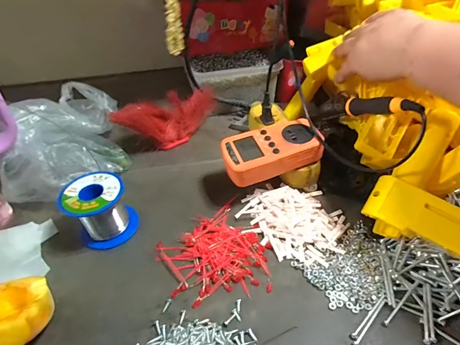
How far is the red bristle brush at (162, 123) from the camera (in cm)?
48.3
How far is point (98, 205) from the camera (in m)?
0.32
